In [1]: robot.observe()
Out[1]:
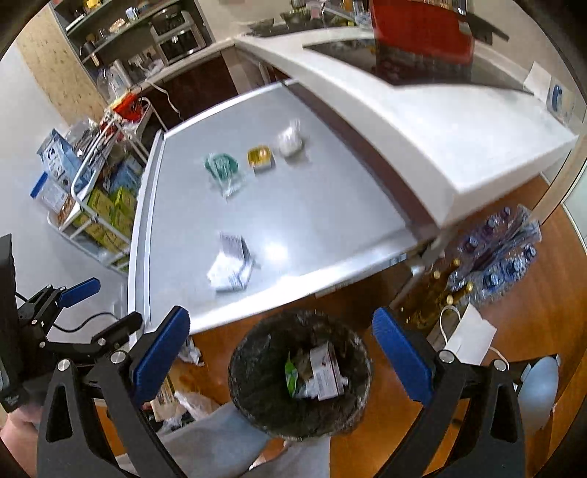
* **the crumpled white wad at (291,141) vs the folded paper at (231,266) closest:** the folded paper
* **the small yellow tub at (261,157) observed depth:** 12.9 inches
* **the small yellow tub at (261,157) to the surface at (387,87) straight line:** 8.3 inches
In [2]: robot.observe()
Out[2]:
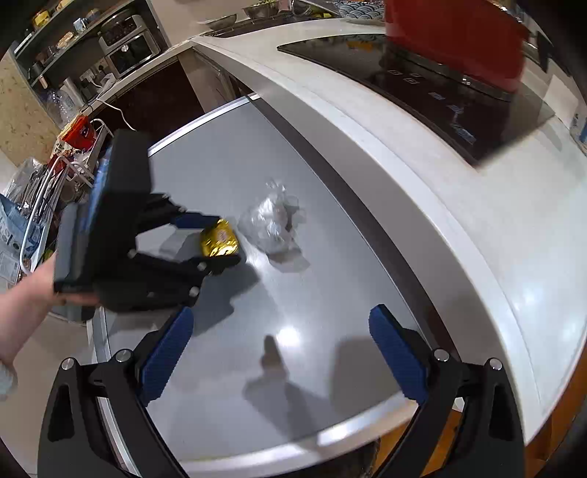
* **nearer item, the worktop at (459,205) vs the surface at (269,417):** the worktop at (459,205)
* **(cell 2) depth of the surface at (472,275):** 2.7 inches
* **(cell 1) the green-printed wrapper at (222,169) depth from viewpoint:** 12.5 inches
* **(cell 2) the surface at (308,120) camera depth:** 5.9 inches
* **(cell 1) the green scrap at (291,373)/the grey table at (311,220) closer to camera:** the grey table
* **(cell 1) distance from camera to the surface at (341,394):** 17.5 inches
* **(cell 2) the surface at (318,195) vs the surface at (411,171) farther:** the surface at (318,195)
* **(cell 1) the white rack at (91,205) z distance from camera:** 19.5 inches
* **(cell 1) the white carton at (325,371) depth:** 19.6 inches
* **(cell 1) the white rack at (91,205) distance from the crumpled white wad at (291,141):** 24.5 inches
